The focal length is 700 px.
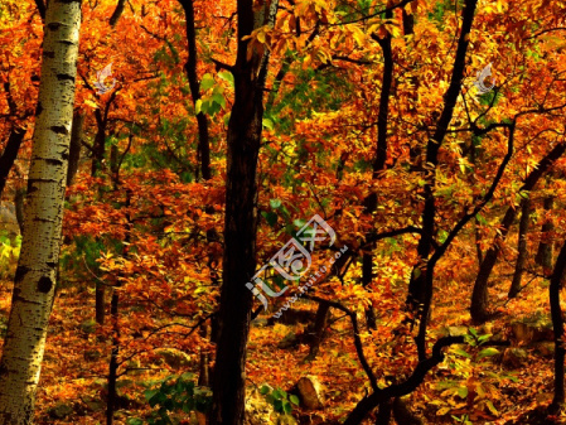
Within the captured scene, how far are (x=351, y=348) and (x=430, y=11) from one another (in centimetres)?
442

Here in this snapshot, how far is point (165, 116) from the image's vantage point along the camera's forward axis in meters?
15.7

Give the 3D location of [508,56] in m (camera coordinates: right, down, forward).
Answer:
(3.78, -2.60, 11.89)

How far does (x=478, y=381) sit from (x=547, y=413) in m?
7.69

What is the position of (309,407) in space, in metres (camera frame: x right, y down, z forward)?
(0.51, 3.75, 13.16)

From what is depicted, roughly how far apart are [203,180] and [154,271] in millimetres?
1399

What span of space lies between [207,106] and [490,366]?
11.4m

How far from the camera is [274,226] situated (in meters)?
5.92

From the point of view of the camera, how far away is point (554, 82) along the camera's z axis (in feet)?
40.2

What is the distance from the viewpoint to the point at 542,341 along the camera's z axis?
50.1ft

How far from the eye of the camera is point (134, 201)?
11770 millimetres

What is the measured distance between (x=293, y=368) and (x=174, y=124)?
6.08 meters

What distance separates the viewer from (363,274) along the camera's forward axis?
8108 millimetres

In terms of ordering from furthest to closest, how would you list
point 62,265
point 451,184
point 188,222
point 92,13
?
1. point 62,265
2. point 92,13
3. point 188,222
4. point 451,184

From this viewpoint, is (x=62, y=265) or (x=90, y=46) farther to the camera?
(x=62, y=265)

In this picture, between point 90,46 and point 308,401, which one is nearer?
point 90,46

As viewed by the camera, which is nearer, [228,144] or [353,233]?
[228,144]

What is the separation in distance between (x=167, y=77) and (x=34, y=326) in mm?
8496

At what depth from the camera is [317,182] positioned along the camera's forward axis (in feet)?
25.6

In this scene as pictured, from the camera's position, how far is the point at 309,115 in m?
11.7

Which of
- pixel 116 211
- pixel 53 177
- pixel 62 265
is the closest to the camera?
pixel 53 177

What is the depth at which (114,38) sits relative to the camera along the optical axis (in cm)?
1317

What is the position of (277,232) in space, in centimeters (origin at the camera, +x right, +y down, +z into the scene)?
(-4, 19, 631)
